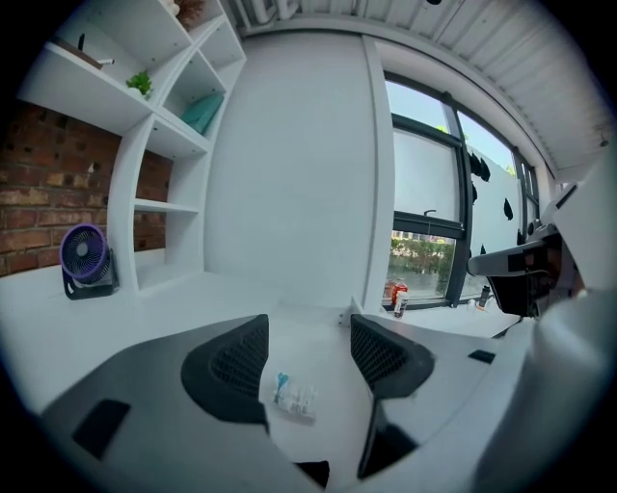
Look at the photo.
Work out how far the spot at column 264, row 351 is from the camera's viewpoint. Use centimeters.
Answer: 7.9
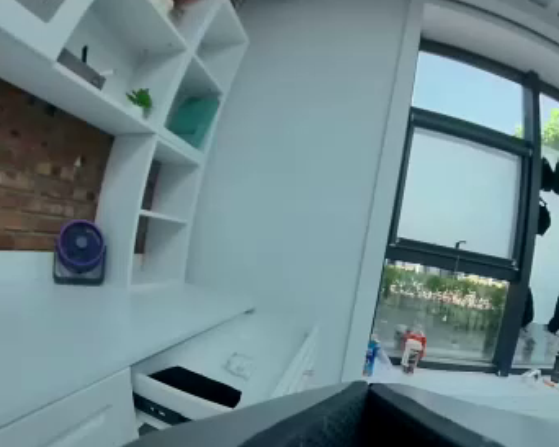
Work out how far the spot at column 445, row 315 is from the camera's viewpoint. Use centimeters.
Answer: 116.3
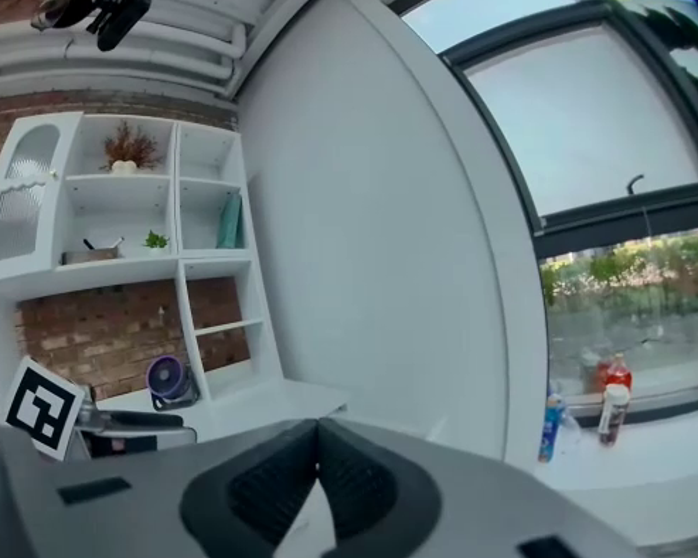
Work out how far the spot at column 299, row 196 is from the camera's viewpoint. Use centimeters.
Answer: 84.1
